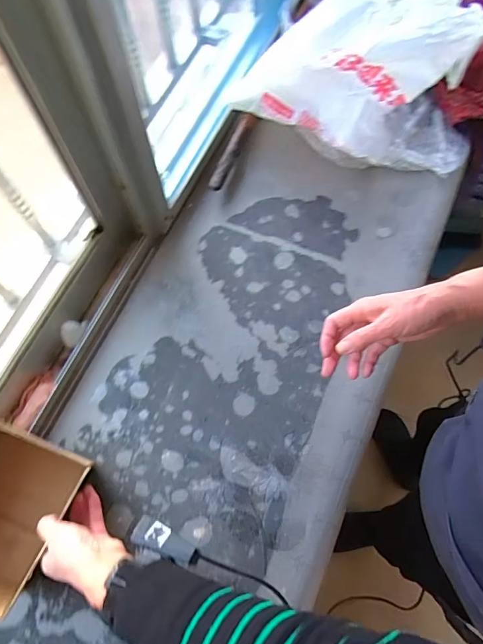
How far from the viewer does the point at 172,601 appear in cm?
33.0

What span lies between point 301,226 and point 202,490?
1.501ft

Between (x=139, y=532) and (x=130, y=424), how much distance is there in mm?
205

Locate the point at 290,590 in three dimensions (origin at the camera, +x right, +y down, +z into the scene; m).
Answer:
(0.061, 0.333, 0.489)

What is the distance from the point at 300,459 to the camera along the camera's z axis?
0.568 meters

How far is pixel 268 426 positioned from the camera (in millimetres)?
591

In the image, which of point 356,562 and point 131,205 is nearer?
point 131,205

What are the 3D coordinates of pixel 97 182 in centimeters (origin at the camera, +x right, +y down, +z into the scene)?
(-19.6, -18.5, 60.2)

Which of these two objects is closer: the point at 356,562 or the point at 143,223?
the point at 143,223

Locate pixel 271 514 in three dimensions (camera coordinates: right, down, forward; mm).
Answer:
(40, 257, 537)

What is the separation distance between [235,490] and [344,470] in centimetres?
15.2

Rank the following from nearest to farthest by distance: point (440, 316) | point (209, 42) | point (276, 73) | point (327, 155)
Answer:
point (440, 316) < point (276, 73) < point (327, 155) < point (209, 42)

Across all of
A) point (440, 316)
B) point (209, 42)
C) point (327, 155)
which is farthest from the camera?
point (209, 42)

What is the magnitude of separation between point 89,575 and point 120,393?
28.3 centimetres

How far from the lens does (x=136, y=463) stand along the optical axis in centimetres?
57.3

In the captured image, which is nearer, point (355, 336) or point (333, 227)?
point (355, 336)

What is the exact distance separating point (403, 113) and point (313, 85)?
0.676 feet

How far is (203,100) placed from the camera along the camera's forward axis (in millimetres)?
1000

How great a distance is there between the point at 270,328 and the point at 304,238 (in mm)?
175

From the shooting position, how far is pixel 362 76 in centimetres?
67.8

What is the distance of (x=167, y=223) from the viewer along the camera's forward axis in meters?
0.734

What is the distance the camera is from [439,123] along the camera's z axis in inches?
31.92

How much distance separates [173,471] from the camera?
56.8cm
